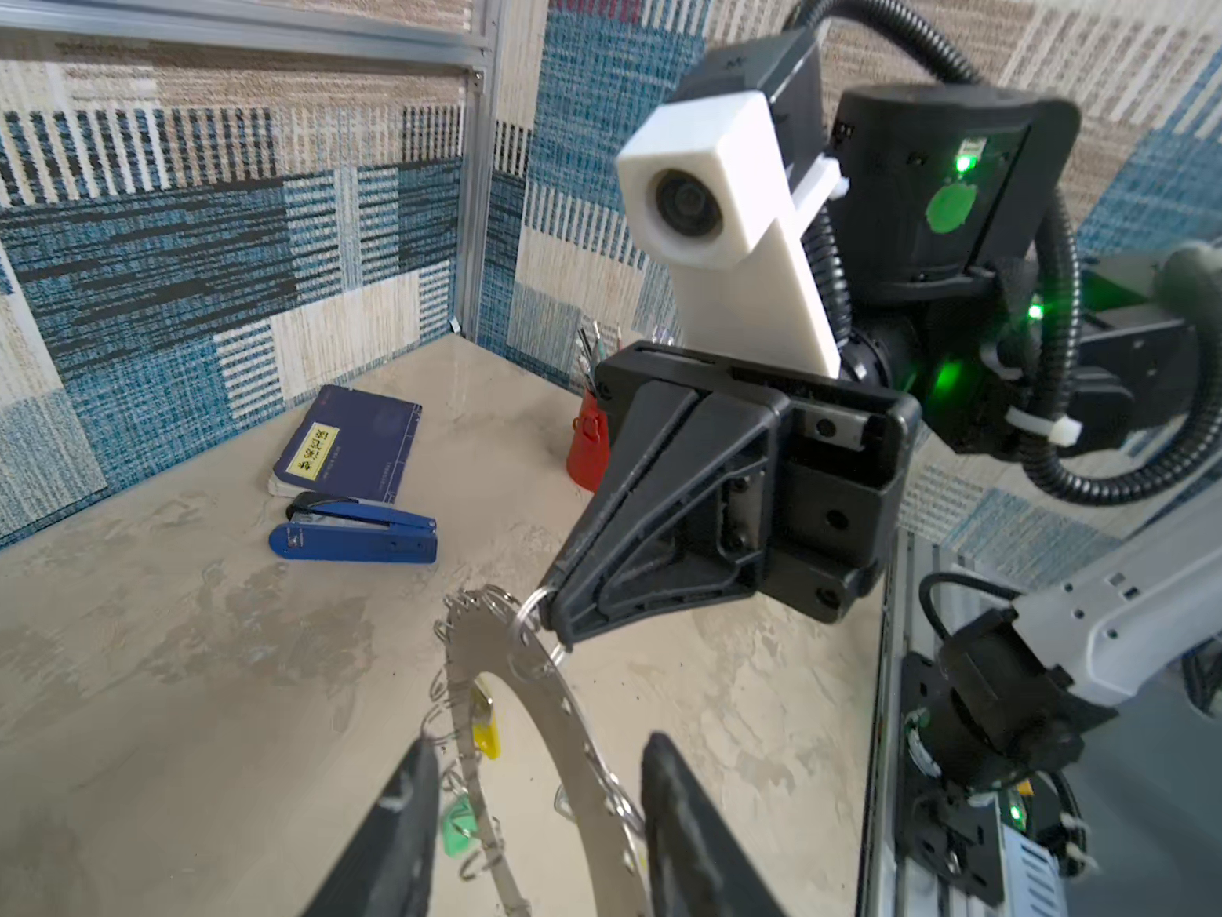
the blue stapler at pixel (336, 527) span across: 6 cm.
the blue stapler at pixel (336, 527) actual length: 14 cm.
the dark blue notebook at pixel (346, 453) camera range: 61 cm.
